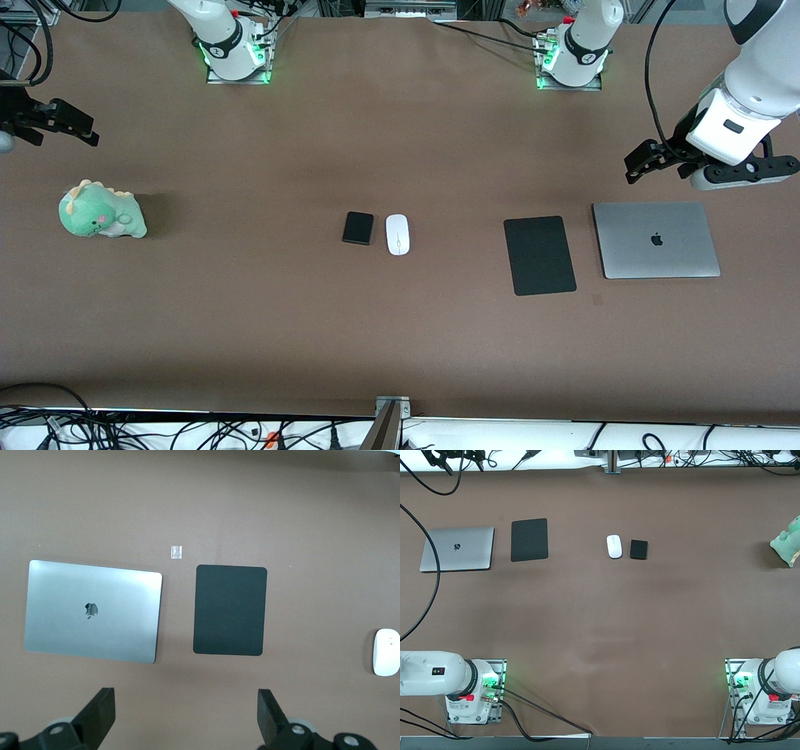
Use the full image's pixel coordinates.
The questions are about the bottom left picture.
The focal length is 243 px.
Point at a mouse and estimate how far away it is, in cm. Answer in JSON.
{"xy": [386, 651], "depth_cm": 55.5}
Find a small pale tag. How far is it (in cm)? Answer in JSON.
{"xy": [176, 551], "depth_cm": 55.5}
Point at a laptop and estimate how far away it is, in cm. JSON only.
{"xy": [92, 610], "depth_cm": 55.3}
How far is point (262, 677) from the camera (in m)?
0.573
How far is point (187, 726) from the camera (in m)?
0.578
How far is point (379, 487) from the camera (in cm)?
55.1
